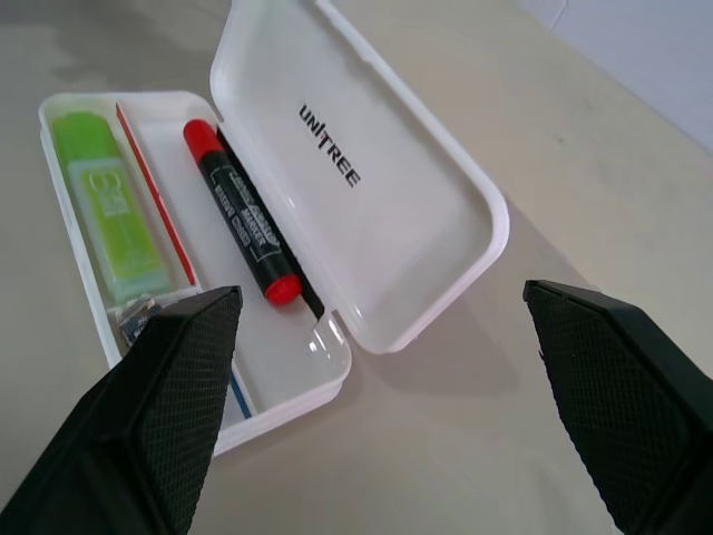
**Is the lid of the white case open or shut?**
The lid is open.

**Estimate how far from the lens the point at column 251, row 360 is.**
17.8 cm

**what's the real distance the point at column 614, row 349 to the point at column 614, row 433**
1.3 cm

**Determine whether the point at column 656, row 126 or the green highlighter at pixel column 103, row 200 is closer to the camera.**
the green highlighter at pixel column 103, row 200

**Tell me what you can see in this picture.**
I can see an open white case lettered UNITREE on a pale surface, holding a black marker with red ends and a green item, with two black gripper fingers at the lower edges of the view.

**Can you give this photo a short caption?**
A white case with stationery inside, seen between two black gripper fingers.

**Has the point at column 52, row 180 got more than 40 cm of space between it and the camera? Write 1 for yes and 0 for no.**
0

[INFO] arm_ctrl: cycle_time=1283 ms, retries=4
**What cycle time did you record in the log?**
1283 ms

